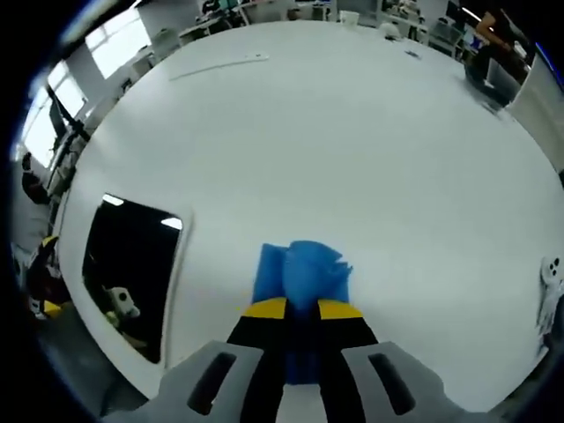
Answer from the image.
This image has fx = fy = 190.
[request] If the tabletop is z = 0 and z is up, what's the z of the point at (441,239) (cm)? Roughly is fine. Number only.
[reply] 0
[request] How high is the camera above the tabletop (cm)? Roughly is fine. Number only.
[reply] 14
